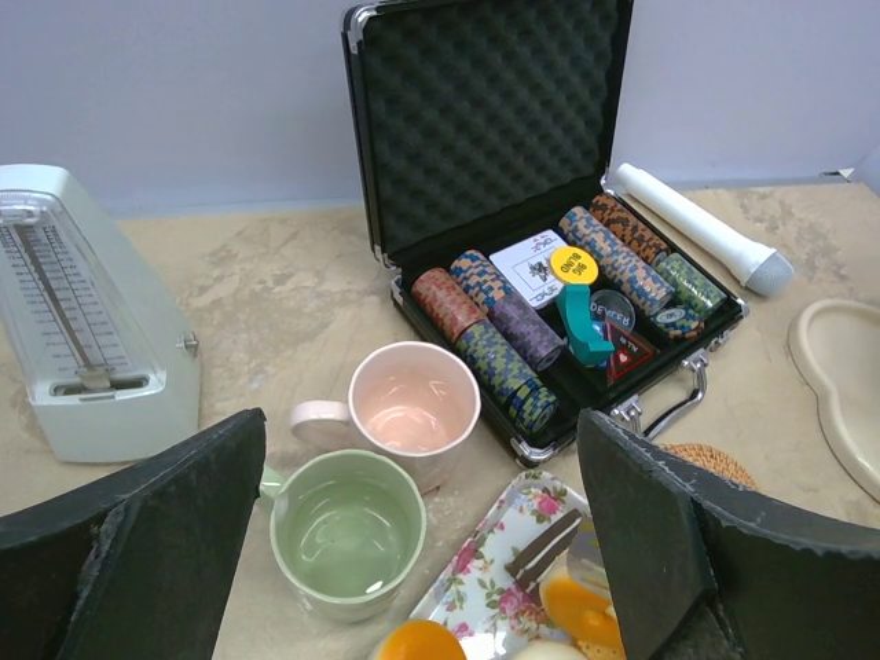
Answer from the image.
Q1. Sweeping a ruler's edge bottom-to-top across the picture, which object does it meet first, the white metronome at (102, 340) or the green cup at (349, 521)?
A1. the green cup

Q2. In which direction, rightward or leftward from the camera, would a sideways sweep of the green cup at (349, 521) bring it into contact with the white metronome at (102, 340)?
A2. leftward

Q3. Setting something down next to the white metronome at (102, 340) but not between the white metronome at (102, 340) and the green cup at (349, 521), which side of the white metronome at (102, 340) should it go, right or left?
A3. left

